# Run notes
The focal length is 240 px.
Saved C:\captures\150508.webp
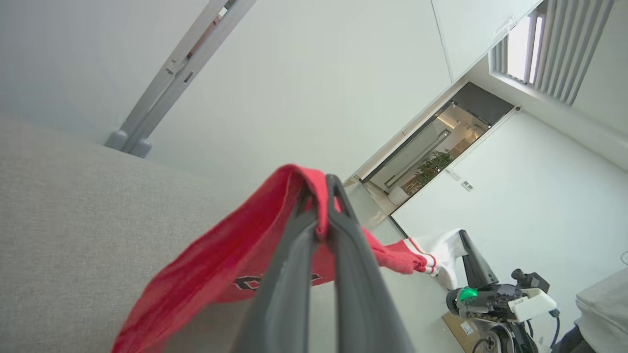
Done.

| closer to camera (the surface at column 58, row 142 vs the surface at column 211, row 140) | the surface at column 58, row 142 |
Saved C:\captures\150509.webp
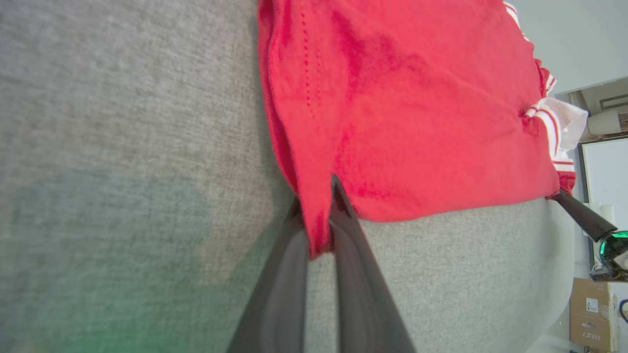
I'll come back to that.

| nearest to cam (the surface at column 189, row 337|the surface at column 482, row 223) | the surface at column 189, row 337 |
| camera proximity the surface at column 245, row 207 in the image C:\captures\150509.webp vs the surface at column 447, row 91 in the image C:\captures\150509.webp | the surface at column 245, row 207 in the image C:\captures\150509.webp |
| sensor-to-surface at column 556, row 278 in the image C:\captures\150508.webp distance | 271.0cm |
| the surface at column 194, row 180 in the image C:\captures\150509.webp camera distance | 6.7cm |
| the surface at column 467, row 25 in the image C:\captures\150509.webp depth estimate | 18.3cm |
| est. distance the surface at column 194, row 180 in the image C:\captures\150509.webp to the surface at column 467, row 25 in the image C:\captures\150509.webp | 22.5cm |
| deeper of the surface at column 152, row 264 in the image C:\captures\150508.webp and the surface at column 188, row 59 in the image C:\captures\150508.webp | the surface at column 188, row 59 in the image C:\captures\150508.webp |
